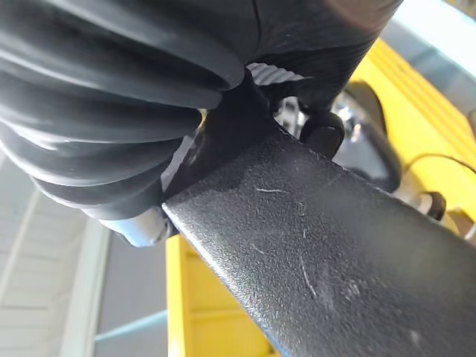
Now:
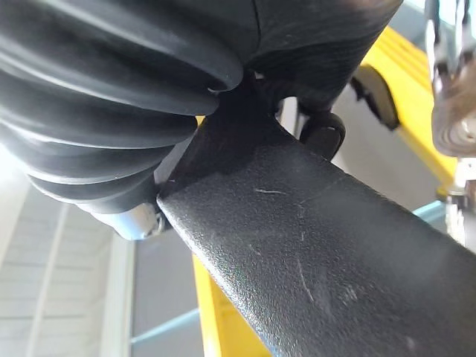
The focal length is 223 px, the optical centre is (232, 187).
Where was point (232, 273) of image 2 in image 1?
moved
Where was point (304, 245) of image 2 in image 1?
moved
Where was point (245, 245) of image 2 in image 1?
moved
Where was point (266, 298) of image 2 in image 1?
moved
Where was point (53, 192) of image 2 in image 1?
on the gripper
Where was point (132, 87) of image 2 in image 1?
on the gripper
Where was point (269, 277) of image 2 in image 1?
moved
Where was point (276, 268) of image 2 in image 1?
moved
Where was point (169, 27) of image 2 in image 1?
on the gripper
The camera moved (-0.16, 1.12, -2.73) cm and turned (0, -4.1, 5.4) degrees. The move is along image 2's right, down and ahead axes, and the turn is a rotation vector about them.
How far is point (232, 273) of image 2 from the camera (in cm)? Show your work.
Match in image 1: it moved, so can't triangulate
Depth ≈ 6.4 cm
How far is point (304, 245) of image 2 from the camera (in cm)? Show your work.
Match in image 1: it moved, so can't triangulate
Depth ≈ 6.2 cm
